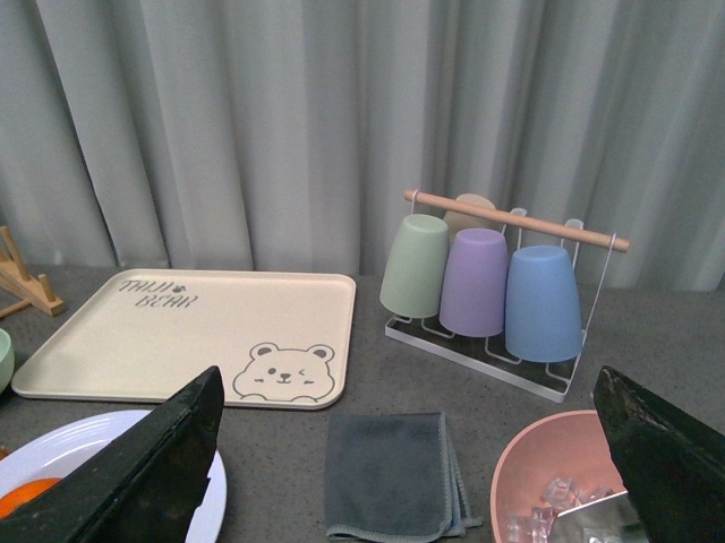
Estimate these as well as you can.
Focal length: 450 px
In the depth comparison of the grey speckled worktop seen at 680,328 and pixel 440,267, the closer one is pixel 440,267.
The pink bowl seen at 544,475 is at a depth of 37cm.
Of the folded dark grey cloth seen at 391,475 and the wooden bar seen at 521,221, the lower depth value goes to the folded dark grey cloth.
The estimated distance from the folded dark grey cloth seen at 391,475 to the grey speckled worktop seen at 680,328 is 48cm.
In camera coordinates, pixel 229,240 has a depth of 72cm.
